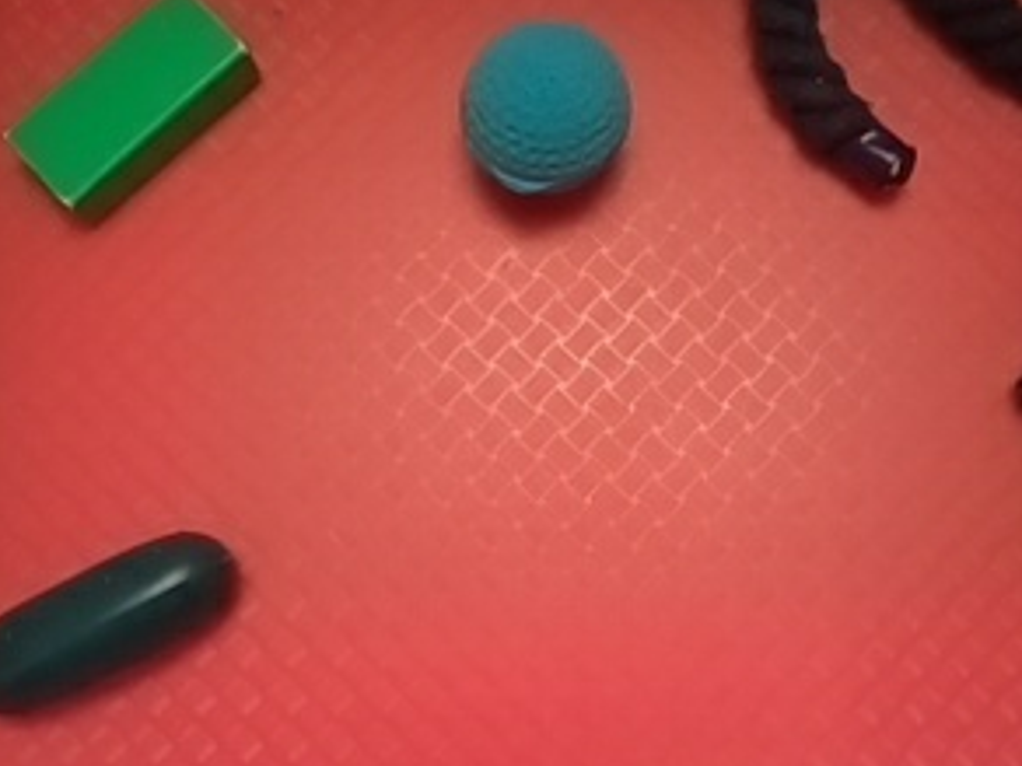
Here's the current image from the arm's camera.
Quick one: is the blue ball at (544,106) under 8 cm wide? yes
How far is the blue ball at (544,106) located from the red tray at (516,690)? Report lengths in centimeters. 13.8 cm
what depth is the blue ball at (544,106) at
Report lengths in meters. 0.265 m
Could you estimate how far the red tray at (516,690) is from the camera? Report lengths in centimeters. 28.1 cm
